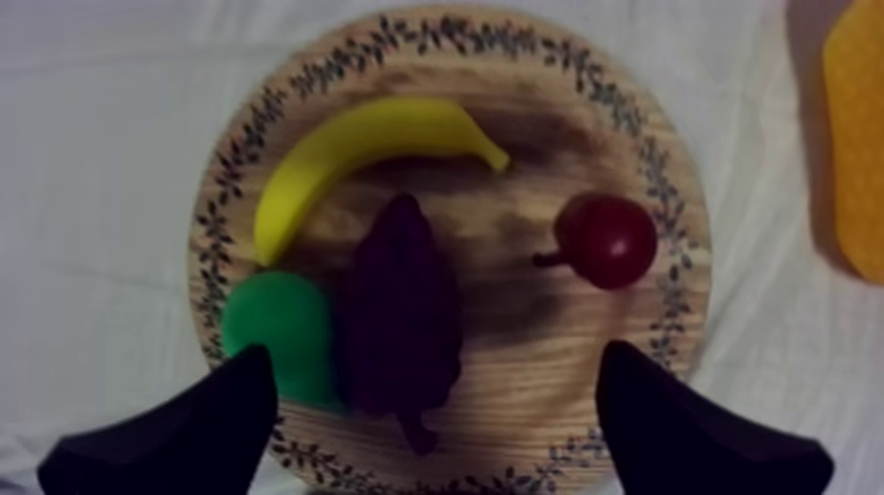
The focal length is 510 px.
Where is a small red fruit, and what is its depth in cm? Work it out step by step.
Position in the image: (603, 229)
Edge pixels: (587, 279), (615, 197)
Span in pixels = √((615 − 587)² + (279 − 197)²) = 87 px
True span ≈ 4.3 cm
Depth = focal length × true span ÷ span in pixels = 510 × 4.3 ÷ 87 = 25.2 cm
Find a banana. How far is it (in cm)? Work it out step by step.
Position in the image: (397, 125)
Edge pixels: (258, 208), (472, 120)
Span in pixels = √((472 − 258)² + (208 − 120)²) = 231 px
True span ≈ 12.3 cm
Depth = focal length × true span ÷ span in pixels = 510 × 12.3 ÷ 231 = 27.2 cm
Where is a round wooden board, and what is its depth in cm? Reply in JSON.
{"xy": [582, 128], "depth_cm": 27.3}
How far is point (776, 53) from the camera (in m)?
0.272
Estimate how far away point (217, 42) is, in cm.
28.9
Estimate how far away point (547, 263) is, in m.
0.277
